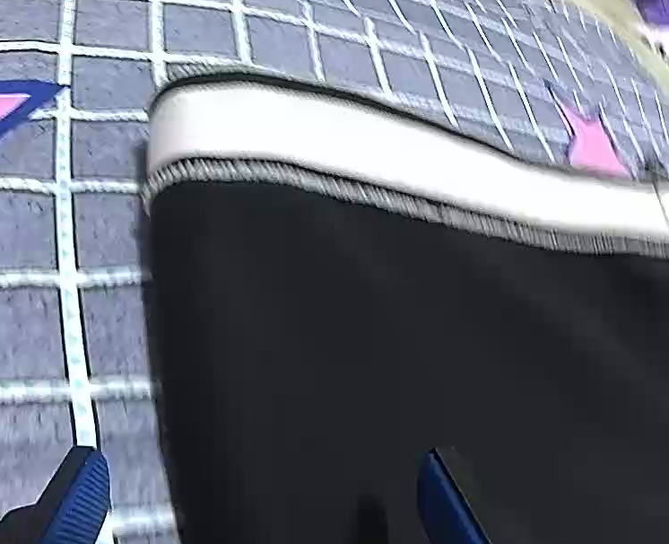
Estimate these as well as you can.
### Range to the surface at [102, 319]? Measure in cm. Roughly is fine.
About 15 cm.

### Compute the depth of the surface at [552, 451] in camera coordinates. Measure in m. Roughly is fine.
It's 0.18 m away.

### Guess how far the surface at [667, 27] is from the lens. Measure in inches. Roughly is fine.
Close to 42 in.

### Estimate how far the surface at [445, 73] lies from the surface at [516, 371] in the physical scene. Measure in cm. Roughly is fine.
Just about 22 cm.

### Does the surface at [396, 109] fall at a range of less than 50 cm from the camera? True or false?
true

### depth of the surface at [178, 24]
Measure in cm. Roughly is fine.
24 cm from the camera.

